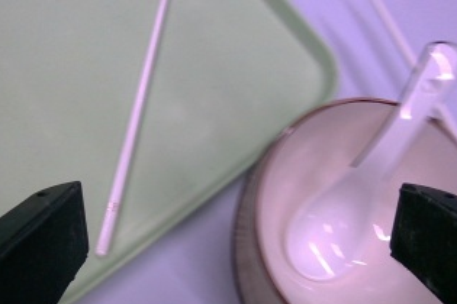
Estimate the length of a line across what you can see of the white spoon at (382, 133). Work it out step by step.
Real span ≈ 13.4 cm
Opposite edges: (305, 275), (432, 43)
Span in pixels = √((432 − 305)² + (275 − 43)²) = 264 px
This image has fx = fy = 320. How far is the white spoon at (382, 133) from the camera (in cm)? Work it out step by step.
Depth = focal length × real span / span in pixels = 320 × 13.4 / 264 = 16.2 cm
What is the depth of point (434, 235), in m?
0.077
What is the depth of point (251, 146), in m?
0.215
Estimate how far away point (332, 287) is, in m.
0.182
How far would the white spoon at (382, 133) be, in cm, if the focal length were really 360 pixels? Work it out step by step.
Depth = focal length × real span / span in pixels = 360 × 13.4 / 264 = 18.3 cm
